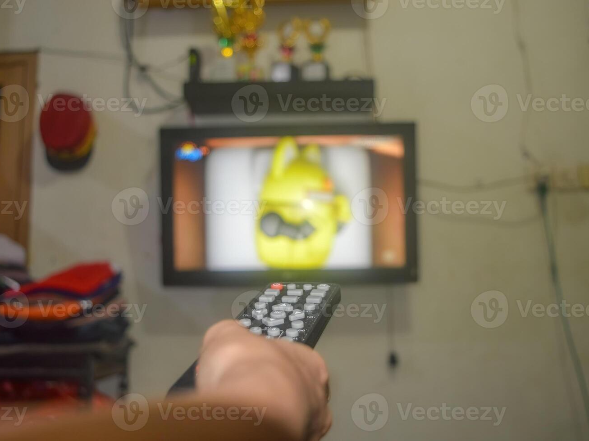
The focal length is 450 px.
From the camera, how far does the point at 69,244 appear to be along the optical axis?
1442mm

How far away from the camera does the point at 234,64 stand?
1.35 m

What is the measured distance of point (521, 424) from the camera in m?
1.35

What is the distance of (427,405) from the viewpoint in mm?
1353

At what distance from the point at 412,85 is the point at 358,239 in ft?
1.75

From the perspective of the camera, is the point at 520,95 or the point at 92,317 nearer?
the point at 92,317

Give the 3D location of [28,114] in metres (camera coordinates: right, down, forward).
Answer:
(-0.89, -0.36, 1.48)

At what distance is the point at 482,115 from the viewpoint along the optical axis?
1430 millimetres

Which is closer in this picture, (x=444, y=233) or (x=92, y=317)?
(x=92, y=317)

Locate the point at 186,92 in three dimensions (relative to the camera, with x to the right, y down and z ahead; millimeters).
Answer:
(-314, -373, 1300)

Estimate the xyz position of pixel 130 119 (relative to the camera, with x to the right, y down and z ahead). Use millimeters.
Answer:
(-536, -332, 1454)

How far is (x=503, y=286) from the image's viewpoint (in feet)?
4.56

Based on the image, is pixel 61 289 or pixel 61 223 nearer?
pixel 61 289

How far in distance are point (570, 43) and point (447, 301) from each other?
35.6 inches

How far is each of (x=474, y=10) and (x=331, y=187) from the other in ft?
2.49

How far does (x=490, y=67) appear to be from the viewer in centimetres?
144

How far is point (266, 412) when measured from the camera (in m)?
0.23

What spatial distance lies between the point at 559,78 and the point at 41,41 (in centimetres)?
170

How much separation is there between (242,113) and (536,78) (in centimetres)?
93

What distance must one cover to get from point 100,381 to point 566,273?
1.47 m

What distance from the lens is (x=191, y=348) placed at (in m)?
1.39
